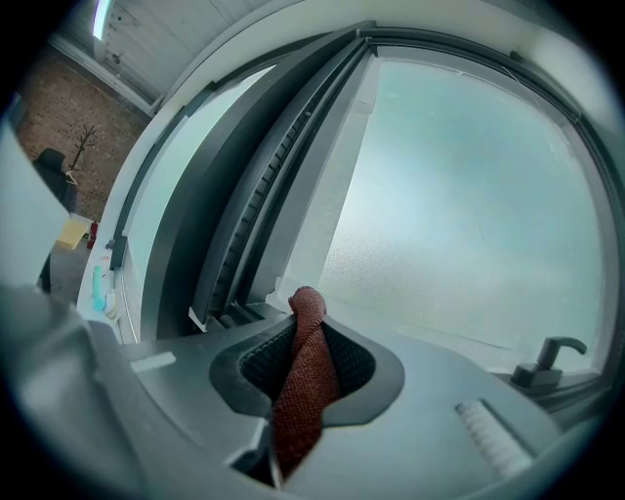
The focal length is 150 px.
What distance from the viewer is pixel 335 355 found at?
0.261 feet

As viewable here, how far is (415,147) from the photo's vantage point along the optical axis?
0.167 metres

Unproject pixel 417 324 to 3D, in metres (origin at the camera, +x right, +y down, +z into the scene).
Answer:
(0.111, 0.085, 0.126)

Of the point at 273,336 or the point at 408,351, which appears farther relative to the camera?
the point at 408,351

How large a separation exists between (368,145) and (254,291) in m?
0.254

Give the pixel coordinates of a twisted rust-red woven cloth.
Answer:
[303, 391]

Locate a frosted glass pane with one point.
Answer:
(470, 196)

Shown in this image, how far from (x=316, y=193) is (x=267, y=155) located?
8.9 cm

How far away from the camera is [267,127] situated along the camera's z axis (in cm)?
14.2

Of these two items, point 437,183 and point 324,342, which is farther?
point 437,183

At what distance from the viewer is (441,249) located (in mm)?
134

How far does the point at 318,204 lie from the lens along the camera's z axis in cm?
19.5

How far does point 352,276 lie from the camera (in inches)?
6.36

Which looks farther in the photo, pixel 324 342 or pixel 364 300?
pixel 364 300

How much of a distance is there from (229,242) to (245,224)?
23 millimetres

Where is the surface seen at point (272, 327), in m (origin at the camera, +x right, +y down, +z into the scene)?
(-0.024, 0.050, 0.081)

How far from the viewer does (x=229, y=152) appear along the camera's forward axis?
0.121 metres

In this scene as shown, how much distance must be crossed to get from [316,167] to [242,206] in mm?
119

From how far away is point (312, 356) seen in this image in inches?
3.02
